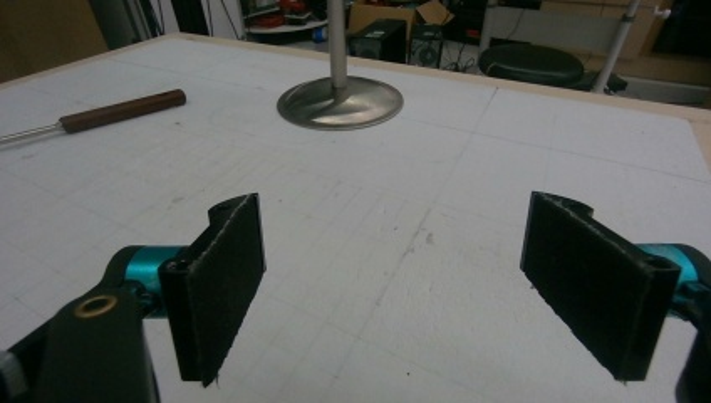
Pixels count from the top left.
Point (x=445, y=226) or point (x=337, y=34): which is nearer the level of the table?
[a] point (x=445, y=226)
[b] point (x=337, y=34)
a
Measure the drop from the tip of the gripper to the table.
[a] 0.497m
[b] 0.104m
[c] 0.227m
b
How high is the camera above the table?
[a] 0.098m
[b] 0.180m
b
